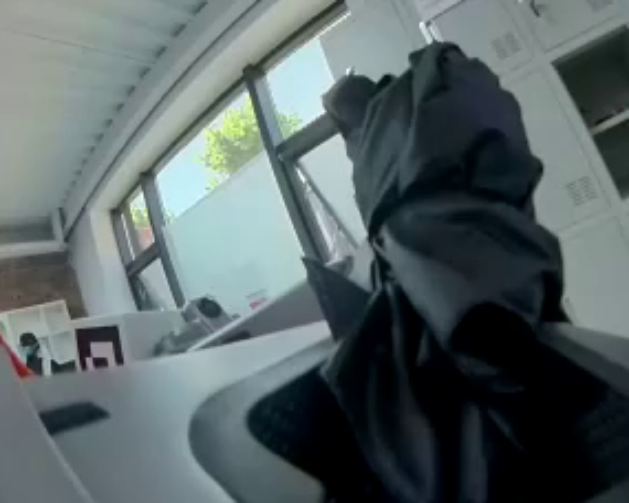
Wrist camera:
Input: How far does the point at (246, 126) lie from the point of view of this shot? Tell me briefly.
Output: Approximately 2.31m.
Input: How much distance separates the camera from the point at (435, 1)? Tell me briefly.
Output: 0.73m from the camera.
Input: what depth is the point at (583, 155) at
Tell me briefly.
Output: Close to 0.60m.
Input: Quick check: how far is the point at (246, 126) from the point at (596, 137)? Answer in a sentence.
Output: The distance is about 2.14m.
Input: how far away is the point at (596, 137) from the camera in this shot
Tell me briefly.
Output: Estimated at 0.83m.
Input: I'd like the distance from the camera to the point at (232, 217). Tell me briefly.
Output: 2.50m or so.
